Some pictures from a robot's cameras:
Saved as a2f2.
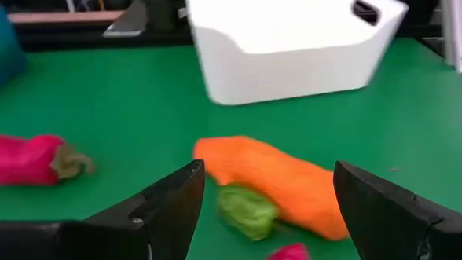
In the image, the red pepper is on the left.
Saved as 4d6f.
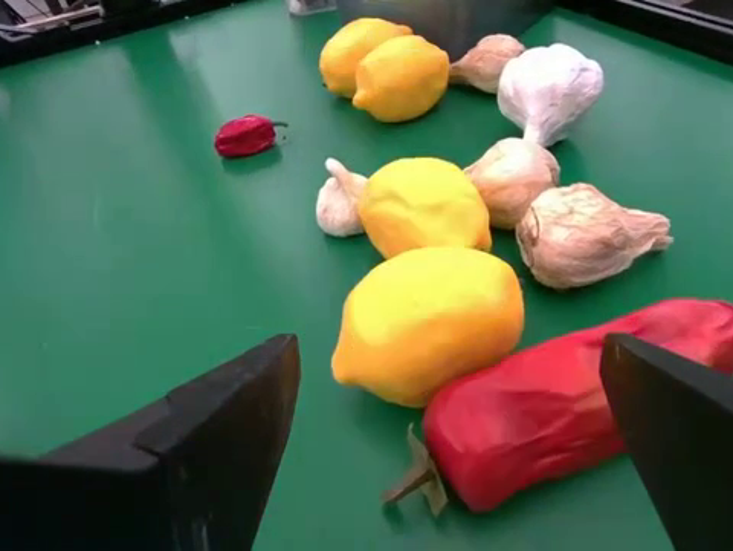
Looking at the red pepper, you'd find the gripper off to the left in this shot.
